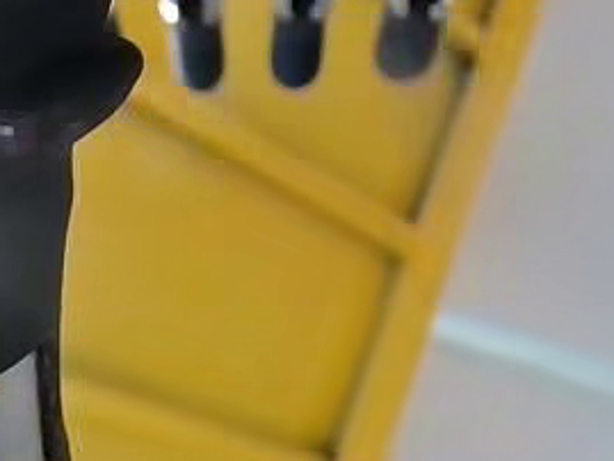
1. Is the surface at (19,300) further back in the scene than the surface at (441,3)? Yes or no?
No.
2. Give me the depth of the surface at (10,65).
Approximately 0.062 m.
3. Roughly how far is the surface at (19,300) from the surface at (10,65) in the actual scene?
Approximately 0.032 m.
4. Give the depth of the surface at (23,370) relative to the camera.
Approximately 0.089 m.
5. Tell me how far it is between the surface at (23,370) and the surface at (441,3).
Approximately 0.119 m.
